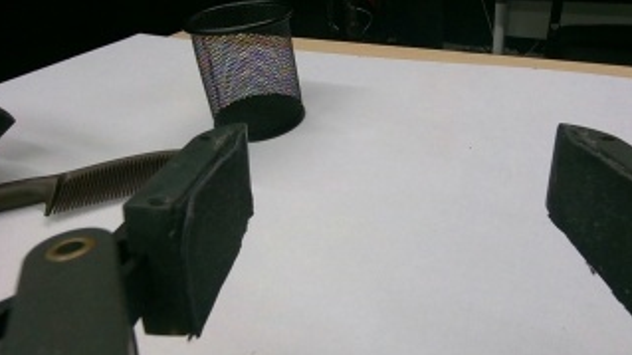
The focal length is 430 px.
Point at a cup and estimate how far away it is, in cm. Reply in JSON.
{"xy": [238, 30], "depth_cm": 31.4}
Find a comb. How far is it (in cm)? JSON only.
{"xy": [107, 181], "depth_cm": 31.8}
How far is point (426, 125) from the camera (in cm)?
36.2
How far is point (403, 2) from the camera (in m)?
2.05
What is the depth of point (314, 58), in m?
0.53
